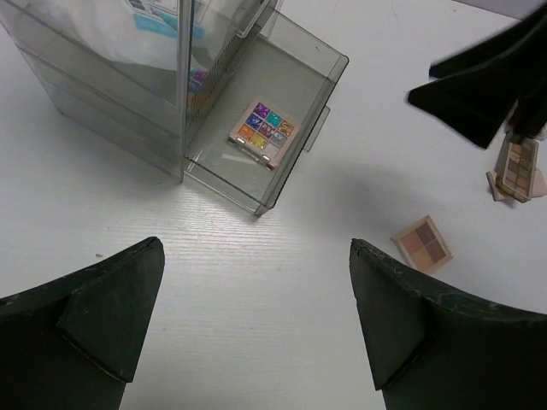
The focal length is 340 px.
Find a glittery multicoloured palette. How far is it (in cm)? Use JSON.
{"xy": [265, 131], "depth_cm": 42.8}
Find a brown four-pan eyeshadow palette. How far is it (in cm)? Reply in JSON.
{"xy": [420, 243], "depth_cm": 45.8}
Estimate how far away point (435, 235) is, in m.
0.47
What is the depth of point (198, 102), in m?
0.29
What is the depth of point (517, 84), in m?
0.23
